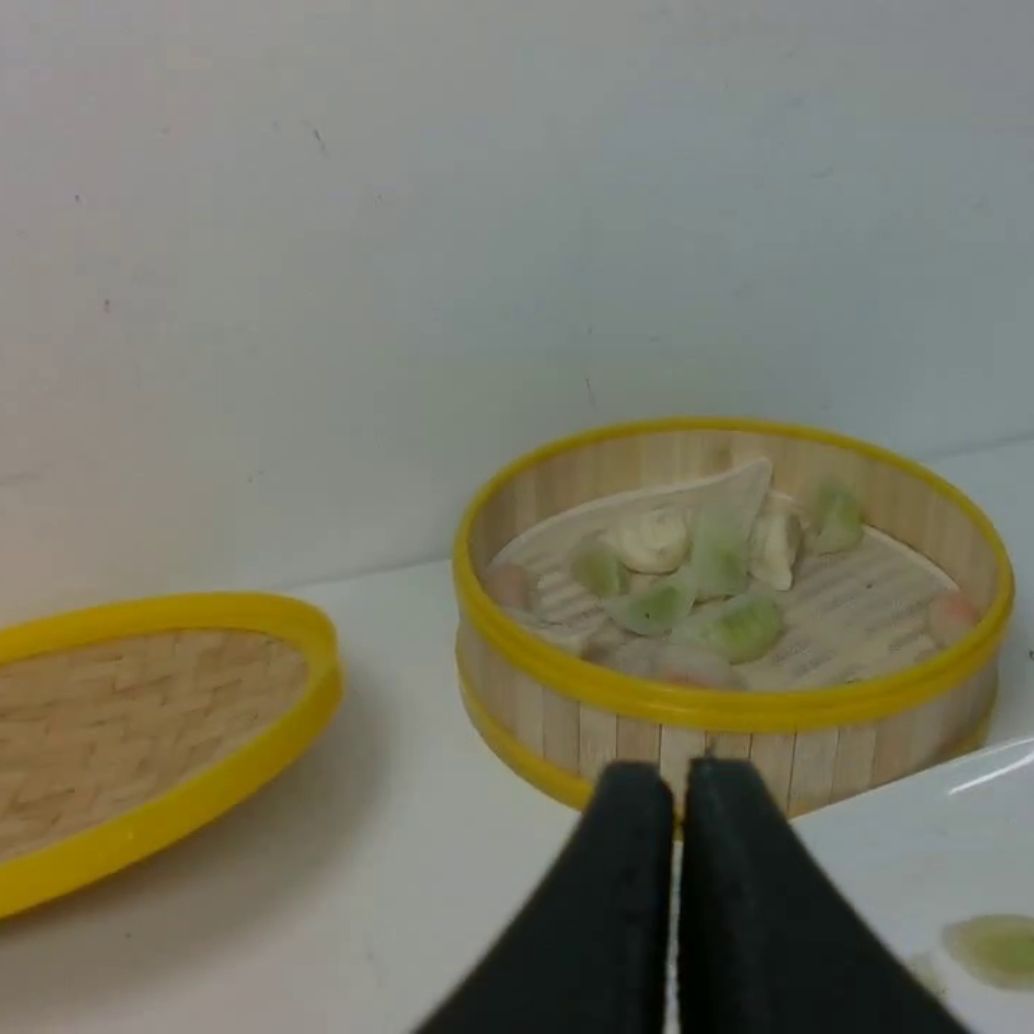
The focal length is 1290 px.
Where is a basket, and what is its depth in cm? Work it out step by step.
Position in the image: (563, 713)
Edge pixels: (459, 605), (1006, 626)
Apparent size = √((1006 - 459)² + (626 - 605)²) = 547 px
Actual size ≈ 23.9 cm
Distance = focal length × actual size / apparent size = 1290 × 23.9 / 547 = 56.4 cm
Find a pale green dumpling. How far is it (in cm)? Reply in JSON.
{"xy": [837, 519], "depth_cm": 67.8}
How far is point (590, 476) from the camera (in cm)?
69.9
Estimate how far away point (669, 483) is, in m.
0.720
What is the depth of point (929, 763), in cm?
56.6
